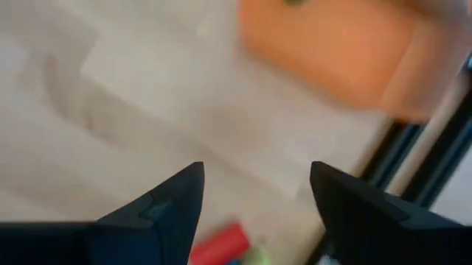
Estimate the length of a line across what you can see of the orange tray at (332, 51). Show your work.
Actual size ≈ 18.2 cm
Opposite edges: (270, 61), (464, 61)
Size in the image = 464 - 270 = 194 px
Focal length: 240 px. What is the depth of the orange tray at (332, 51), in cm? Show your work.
Distance from the camera = focal length * actual size / size in the image = 240 * 18.2 / 194 = 22.5 cm
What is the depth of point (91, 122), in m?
0.24
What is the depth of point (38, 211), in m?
0.25
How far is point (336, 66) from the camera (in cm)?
24.3
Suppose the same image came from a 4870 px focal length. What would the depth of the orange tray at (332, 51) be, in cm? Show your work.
Distance from the camera = focal length * actual size / size in the image = 4870 * 18.2 / 194 = 456.9 cm
